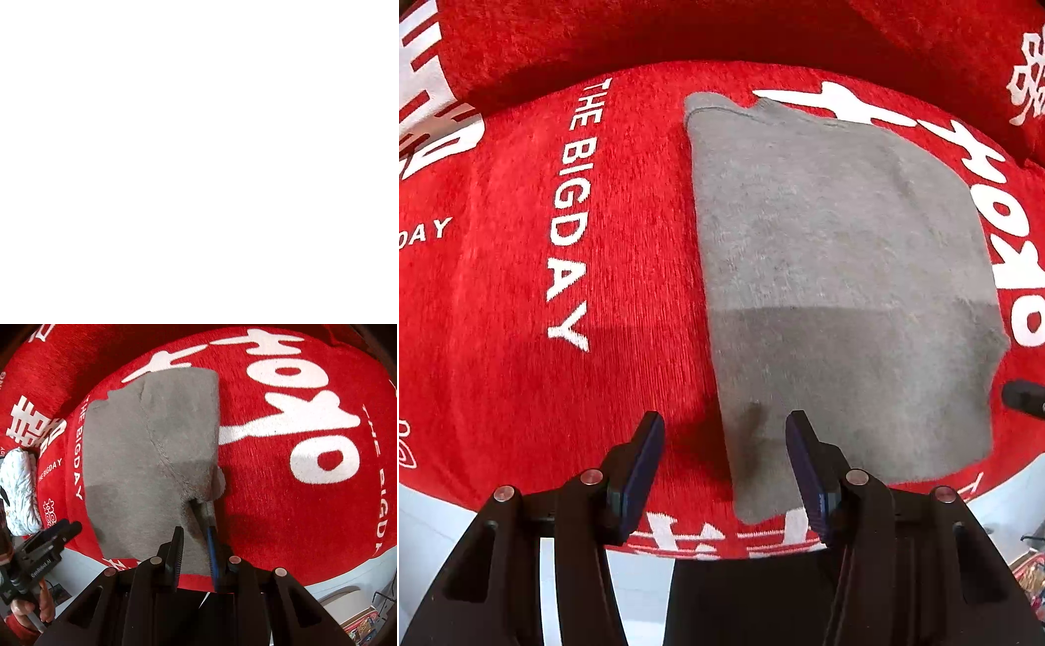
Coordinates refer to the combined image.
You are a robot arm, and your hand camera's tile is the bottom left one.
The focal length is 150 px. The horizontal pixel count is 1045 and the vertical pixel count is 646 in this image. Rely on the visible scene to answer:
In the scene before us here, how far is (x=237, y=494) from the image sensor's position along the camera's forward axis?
0.576ft

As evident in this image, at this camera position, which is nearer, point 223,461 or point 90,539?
point 223,461

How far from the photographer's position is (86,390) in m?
0.27

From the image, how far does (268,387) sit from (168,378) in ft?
0.43

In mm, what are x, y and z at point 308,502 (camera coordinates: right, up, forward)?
(134, -14, 147)

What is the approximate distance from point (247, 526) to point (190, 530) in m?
0.07

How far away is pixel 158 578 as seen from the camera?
0.07 metres

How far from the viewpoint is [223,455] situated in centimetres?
17.7

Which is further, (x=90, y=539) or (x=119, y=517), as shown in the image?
(x=90, y=539)

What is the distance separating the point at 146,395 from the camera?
0.16m

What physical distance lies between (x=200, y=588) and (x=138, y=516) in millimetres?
172

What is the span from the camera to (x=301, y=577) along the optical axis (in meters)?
0.16

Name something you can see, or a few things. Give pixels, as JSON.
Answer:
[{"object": "floor", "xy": [367, 576]}]

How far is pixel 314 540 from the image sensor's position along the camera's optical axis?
5.77 inches

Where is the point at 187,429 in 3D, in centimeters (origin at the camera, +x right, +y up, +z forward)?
(-1.0, 6.3, 14.6)

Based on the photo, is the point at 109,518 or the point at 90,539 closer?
the point at 109,518

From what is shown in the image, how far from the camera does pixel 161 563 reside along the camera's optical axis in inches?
2.96

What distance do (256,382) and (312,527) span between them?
207 millimetres
